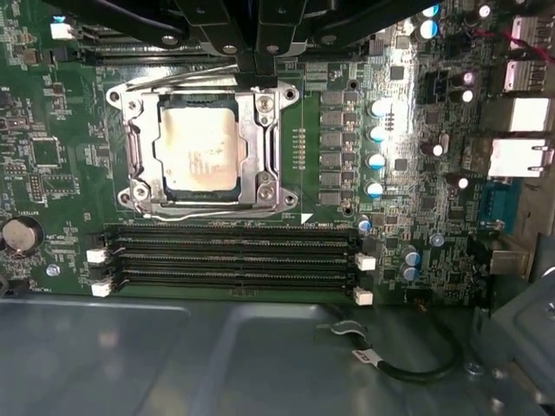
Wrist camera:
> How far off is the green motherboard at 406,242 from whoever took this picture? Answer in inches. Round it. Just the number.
8
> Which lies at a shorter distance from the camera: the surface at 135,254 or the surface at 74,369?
surface at 74,369
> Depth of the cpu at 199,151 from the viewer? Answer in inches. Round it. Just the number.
7
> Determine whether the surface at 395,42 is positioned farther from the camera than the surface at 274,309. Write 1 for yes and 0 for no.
0
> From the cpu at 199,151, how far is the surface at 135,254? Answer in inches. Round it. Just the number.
3
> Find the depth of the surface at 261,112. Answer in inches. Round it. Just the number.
7
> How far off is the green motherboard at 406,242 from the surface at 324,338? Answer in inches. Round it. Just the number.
3
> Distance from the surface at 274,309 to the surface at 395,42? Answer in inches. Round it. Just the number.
6
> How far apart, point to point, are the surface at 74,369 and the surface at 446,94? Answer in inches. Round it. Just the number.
9
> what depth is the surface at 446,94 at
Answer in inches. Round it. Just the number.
6
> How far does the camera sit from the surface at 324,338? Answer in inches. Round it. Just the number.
7
